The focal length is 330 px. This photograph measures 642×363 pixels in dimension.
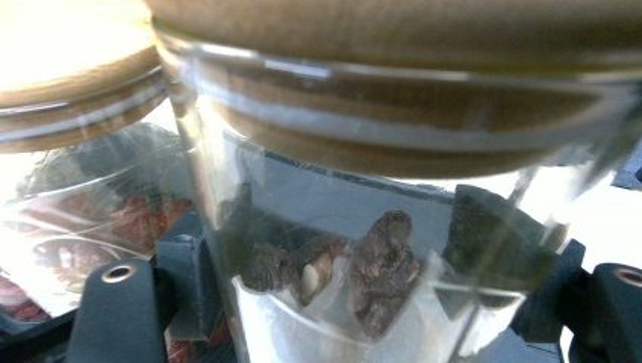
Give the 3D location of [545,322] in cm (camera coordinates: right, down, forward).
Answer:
(5.0, 3.1, 7.2)

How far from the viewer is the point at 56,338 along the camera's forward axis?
59 mm

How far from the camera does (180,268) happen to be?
69mm

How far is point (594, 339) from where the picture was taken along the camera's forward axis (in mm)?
62

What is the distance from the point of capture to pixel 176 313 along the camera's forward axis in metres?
0.07

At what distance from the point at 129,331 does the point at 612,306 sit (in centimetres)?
8.1

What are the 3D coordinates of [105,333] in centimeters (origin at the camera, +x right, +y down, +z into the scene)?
(-3.3, 2.3, 5.0)

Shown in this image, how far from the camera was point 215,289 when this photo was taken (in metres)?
0.08

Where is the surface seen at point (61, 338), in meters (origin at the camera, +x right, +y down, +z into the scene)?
(-0.047, 0.029, 0.060)

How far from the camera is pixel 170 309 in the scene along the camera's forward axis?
0.07m

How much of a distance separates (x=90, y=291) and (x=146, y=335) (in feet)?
0.06

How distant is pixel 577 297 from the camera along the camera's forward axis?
0.07 m

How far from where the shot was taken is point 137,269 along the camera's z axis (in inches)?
2.53

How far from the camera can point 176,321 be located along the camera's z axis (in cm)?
7.2

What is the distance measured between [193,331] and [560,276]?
3.17 inches
